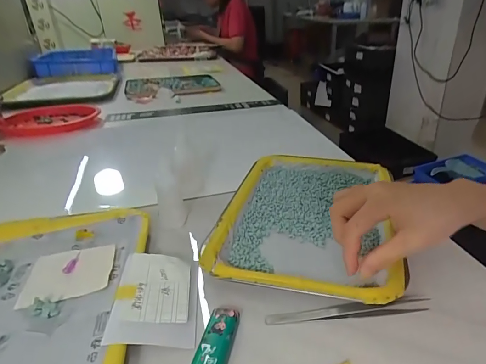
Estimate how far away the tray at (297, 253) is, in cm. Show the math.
Edges: (203, 244), (409, 278)
Actual span: about 24.3 cm
Span in the image = sqrt((409 - 203)^2 + (278 - 244)^2) = 209 px
Focal length: about 340 px
Depth = focal length * actual span / span in the image = 340 * 24.3 / 209 = 39.5 cm
